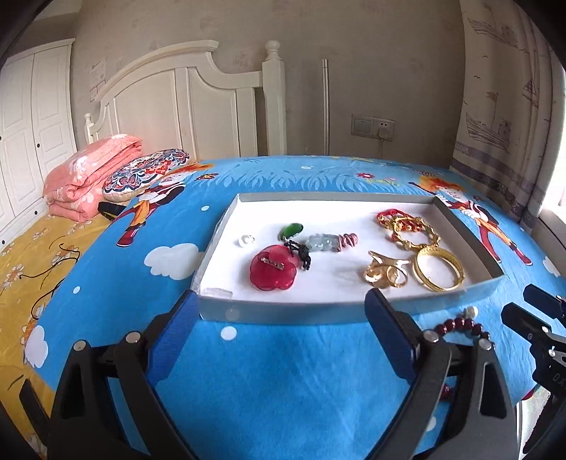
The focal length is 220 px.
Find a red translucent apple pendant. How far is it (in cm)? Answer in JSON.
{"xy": [274, 265], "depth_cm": 17.9}
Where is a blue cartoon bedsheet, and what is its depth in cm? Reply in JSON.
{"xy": [244, 392], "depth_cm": 11.4}
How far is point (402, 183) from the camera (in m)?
0.39
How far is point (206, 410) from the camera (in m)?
0.10
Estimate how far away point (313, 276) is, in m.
0.20
